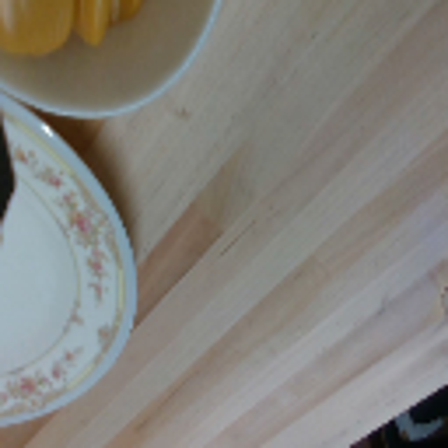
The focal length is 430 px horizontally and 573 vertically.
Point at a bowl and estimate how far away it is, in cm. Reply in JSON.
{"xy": [141, 57], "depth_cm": 17.7}
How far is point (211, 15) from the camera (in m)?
0.164
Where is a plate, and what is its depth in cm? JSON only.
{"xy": [64, 323], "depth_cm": 30.0}
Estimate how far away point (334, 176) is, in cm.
27.4
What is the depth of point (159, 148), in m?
0.242
